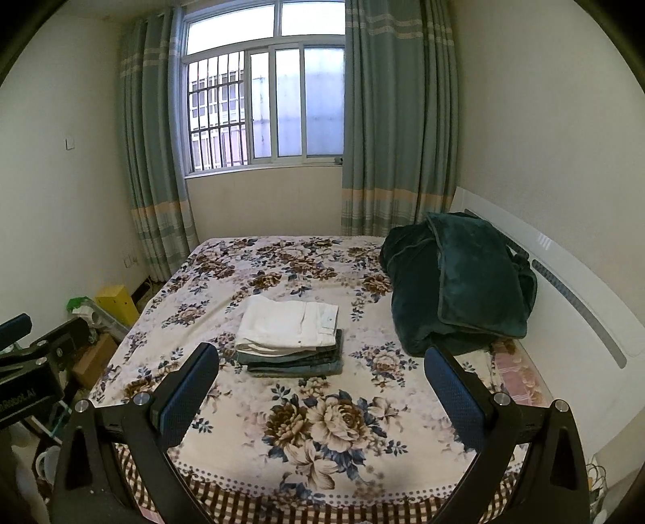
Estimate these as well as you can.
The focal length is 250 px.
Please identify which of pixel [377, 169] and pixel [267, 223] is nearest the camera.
Pixel [377, 169], it seems.
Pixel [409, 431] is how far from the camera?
About 59 cm.
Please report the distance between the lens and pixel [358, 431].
It's roughly 60 cm from the lens.
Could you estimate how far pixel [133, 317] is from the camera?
Maybe 150 cm.
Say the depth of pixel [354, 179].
Pixel [354, 179] sits about 166 cm away.
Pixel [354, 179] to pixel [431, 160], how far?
That's roughly 60 cm.
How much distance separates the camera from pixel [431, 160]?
Maybe 154 cm.
